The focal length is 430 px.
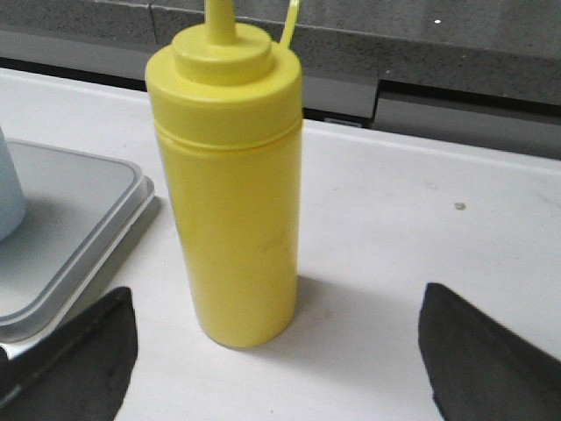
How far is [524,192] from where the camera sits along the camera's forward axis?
0.360 metres

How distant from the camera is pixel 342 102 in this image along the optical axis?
0.435m

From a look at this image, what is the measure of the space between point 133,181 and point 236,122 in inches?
7.23

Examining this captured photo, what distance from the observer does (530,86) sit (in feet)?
1.163

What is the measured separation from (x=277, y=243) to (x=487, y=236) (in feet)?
0.649

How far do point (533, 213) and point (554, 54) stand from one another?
0.125m

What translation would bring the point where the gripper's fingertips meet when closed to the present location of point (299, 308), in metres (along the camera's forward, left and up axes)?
(0.157, -0.011, -0.036)

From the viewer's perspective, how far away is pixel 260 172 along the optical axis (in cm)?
16.7

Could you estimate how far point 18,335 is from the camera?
0.232 metres

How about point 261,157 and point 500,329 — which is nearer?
point 500,329

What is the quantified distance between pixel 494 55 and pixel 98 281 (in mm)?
343

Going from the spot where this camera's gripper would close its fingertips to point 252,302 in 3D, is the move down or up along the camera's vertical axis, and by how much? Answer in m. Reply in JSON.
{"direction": "down", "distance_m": 0.020}

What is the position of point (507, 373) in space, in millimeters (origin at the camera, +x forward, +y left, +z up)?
(77, -41, -30)

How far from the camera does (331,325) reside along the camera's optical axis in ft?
0.866

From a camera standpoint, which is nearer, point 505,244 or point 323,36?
point 505,244

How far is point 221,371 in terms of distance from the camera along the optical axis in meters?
0.241

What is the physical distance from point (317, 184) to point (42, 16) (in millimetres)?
348

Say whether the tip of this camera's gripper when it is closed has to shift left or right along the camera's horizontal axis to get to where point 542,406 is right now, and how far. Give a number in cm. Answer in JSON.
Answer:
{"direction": "right", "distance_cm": 3.8}

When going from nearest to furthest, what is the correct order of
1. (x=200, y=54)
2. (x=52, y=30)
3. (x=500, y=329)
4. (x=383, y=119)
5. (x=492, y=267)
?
(x=500, y=329) < (x=200, y=54) < (x=492, y=267) < (x=383, y=119) < (x=52, y=30)

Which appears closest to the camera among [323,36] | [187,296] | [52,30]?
[187,296]

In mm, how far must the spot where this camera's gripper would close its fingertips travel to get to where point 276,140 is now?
72

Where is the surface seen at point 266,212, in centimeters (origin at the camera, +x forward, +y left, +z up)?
(18.3, 0.5, -0.5)

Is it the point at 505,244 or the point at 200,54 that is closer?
the point at 200,54

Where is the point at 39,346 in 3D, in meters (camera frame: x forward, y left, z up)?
(0.083, 0.045, -0.028)

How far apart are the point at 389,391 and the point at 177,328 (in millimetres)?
126

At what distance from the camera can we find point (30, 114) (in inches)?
17.65

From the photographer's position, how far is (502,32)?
37.5cm
